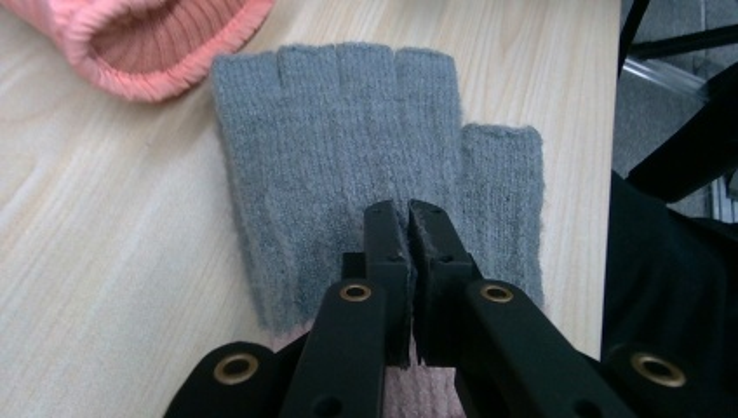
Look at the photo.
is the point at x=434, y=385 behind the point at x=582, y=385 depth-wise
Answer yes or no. Yes.
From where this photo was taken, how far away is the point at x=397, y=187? From the lens, the point at x=397, y=187 is about 13.4 cm away.
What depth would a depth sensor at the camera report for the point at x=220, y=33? From the lens, the point at x=220, y=33 is about 15.5 cm away.
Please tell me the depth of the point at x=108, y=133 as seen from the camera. The distance from the camera to the point at x=108, y=133 is 14.6 cm.
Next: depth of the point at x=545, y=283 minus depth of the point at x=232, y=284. From the camera, the point at x=545, y=283 is more distant than the point at x=232, y=284 by 2.3 cm.
